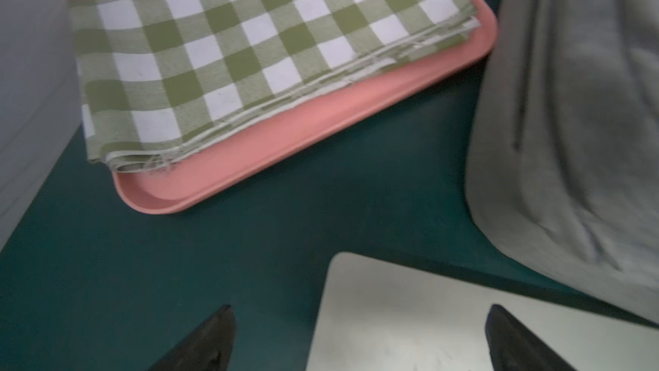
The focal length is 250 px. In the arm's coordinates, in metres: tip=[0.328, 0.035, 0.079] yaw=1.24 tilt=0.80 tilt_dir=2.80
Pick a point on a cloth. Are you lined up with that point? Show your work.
Cloth: at (255, 47)
Spot straight below the gripper: (361, 307)
Error right in the picture ≈ -0.083 m
Error up in the picture ≈ 0.179 m
Picture right, in the arm's axes = (cos(yaw), sin(yaw)) = (cos(1.24), sin(1.24)) = (0.325, 0.946)
Picture up, in the arm's axes = (-sin(yaw), cos(yaw)) = (-0.946, 0.325)
Move = error right × picture right + error up × picture up = -0.083 × (0.325, 0.946) + 0.179 × (-0.946, 0.325) = (-0.196, -0.020) m
Goal = tip + move = (0.328, 0.035) + (-0.196, -0.020) = (0.132, 0.015) m
Distance to move = √((-0.196)² + (-0.020)²) = 0.197 m
Lined up (within 0.02 m)? 0.197 ≥ 0.02, so no
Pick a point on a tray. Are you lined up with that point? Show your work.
Tray: at (296, 137)
Spot straight below the gripper: (361, 307)
Error right in the picture ≈ -0.046 m
Error up in the picture ≈ 0.107 m
Picture right, in the arm's axes = (cos(yaw), sin(yaw)) = (cos(1.24), sin(1.24)) = (0.325, 0.946)
Picture up, in the arm's axes = (-sin(yaw), cos(yaw)) = (-0.946, 0.325)
Move = error right × picture right + error up × picture up = -0.046 × (0.325, 0.946) + 0.107 × (-0.946, 0.325) = (-0.116, -0.009) m
Goal = tip + move = (0.328, 0.035) + (-0.116, -0.009) = (0.212, 0.026) m
Distance to move = √((-0.116)² + (-0.009)²) = 0.116 m
Lined up (within 0.02 m)? 0.116 ≥ 0.02, so no
